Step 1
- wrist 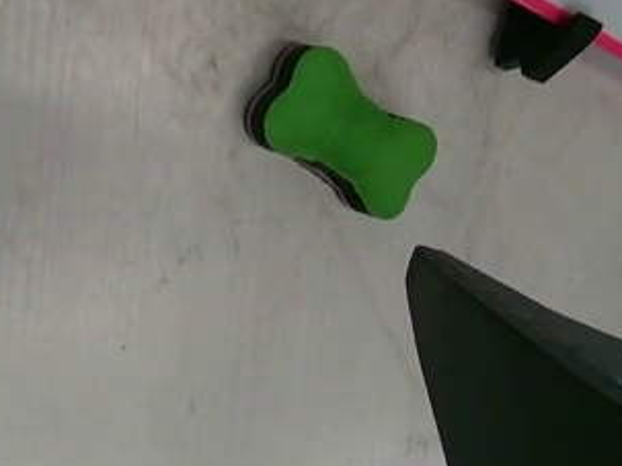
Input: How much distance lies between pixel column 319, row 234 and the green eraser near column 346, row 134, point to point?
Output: 4.7cm
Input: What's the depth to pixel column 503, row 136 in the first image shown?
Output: 35.5cm
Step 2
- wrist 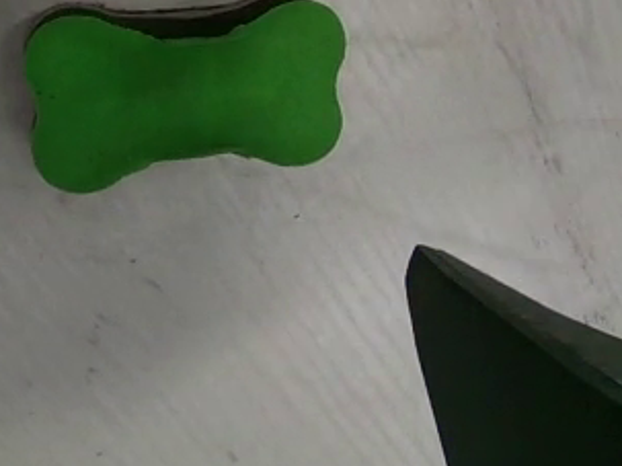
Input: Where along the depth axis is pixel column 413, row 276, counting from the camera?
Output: 15.6cm
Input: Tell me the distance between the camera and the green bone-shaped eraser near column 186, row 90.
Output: 17.5cm
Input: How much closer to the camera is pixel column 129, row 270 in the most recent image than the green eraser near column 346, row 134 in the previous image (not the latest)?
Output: 8.0cm
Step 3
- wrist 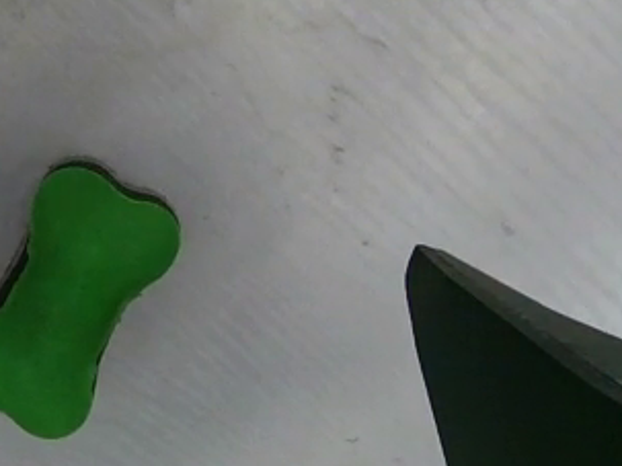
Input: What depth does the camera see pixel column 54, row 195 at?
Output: 19.7cm
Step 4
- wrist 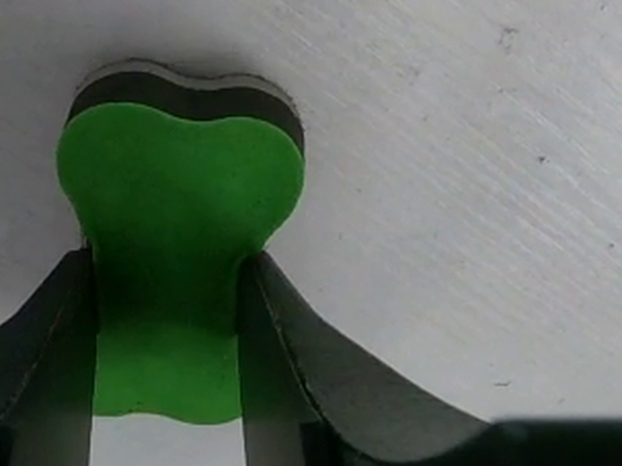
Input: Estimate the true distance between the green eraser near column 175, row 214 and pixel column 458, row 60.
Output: 5.7cm
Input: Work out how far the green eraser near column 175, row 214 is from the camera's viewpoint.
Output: 12.8cm
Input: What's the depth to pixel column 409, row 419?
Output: 7.9cm
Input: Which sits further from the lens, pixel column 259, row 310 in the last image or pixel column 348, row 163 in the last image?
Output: Pixel column 348, row 163 in the last image
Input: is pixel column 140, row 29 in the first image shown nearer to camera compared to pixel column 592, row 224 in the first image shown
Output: Yes
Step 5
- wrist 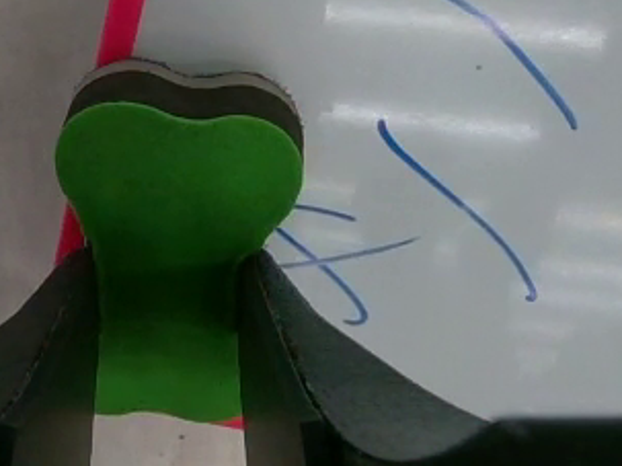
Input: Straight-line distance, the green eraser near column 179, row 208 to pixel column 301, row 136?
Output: 2.4cm
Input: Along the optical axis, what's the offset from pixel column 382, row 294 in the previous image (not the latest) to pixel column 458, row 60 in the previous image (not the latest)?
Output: -3.2cm
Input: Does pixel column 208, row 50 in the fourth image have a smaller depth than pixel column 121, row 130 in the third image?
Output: Yes
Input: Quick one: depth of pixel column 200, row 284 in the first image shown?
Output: 29.6cm
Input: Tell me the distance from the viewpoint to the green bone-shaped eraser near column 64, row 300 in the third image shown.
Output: 20.3cm
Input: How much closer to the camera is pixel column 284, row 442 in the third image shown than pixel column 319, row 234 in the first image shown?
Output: 7.1cm
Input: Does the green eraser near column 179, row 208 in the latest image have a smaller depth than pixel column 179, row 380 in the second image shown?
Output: Yes
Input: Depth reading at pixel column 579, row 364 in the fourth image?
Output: 19.7cm
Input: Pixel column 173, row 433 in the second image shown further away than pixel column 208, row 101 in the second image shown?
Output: Yes
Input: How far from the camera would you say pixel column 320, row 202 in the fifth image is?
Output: 15.8cm
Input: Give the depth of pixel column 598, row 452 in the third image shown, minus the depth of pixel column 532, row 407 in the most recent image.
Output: -10.8cm
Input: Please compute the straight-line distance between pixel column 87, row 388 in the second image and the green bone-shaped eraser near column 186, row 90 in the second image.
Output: 9.3cm
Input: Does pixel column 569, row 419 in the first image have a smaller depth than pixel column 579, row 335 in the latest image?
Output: Yes
